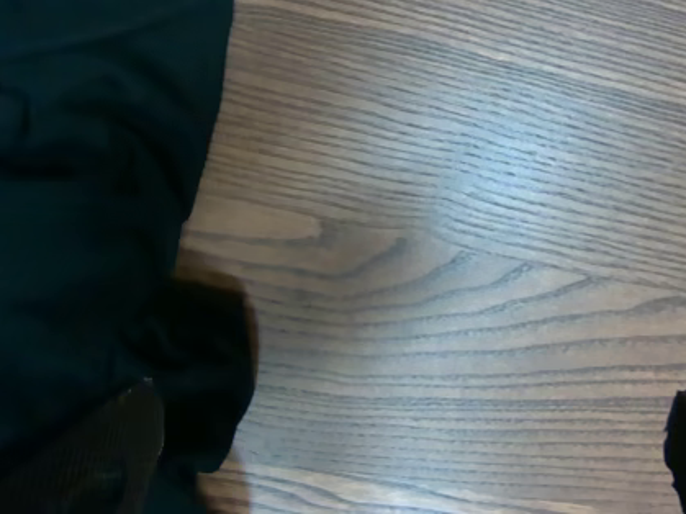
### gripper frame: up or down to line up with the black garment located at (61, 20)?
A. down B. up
B. up

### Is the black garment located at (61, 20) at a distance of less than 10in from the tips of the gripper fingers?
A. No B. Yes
B. Yes

